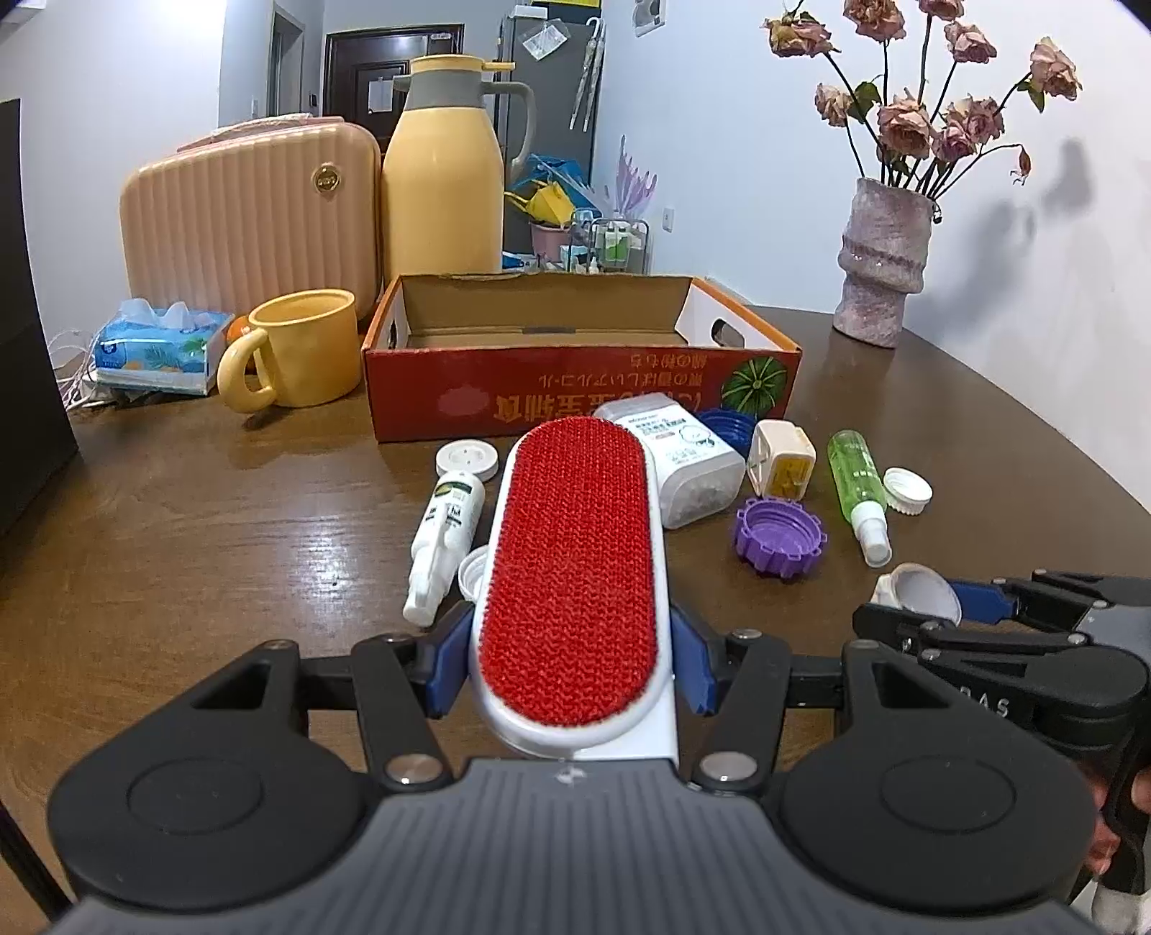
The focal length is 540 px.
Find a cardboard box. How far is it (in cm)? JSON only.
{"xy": [576, 375], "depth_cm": 35.9}
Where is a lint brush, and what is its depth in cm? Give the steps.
Pixel: (576, 562)
Endpoints: (479, 594), (666, 582)
Size in the image = sqrt((666 - 479)**2 + (594 - 582)**2) = 187 px
Physical size ~ 5.0 cm
Distance = focal length * physical size / size in the image = 540 * 5.0 / 187 = 14.4 cm
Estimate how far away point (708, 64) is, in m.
1.338
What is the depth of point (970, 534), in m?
0.322
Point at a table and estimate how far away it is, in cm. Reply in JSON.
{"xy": [180, 533], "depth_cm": 26.8}
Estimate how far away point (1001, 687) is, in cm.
11.1
